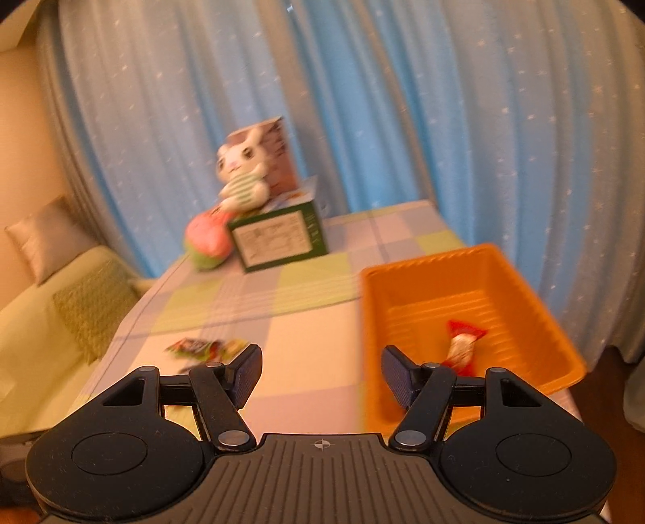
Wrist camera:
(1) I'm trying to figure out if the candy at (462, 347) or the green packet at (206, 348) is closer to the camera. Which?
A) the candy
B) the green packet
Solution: A
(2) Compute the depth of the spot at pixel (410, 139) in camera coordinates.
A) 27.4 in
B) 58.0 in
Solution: A
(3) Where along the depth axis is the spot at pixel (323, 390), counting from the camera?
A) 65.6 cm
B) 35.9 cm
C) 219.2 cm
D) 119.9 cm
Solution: B
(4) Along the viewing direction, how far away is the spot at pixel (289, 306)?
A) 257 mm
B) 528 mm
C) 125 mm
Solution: B
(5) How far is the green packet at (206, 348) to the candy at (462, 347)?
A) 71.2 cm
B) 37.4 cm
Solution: B
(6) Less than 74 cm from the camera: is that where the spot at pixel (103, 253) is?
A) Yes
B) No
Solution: B
